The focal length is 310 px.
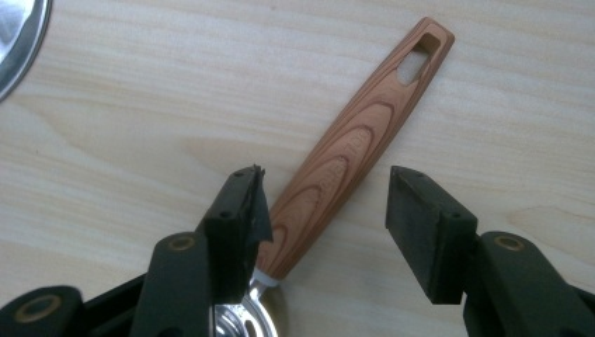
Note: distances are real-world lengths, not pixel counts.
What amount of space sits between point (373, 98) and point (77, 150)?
145mm

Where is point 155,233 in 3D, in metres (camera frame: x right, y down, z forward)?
(-0.071, 0.033, 0.153)

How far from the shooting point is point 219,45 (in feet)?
0.457

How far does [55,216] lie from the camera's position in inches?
6.15

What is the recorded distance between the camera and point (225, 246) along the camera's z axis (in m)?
0.072

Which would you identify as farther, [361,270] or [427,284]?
[361,270]

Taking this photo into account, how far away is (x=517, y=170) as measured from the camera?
13.6 centimetres

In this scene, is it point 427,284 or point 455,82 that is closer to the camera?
point 427,284

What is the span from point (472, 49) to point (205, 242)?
0.134m

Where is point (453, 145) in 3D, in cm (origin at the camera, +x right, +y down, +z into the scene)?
(7.1, -1.1, 13.7)

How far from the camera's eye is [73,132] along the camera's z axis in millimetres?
149

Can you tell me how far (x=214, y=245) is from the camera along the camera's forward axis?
0.235 ft

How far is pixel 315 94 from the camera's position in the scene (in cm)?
13.8

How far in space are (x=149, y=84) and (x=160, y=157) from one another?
3.5 centimetres

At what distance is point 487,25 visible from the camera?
13.0cm

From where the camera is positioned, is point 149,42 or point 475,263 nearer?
point 475,263

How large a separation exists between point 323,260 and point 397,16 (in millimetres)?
117
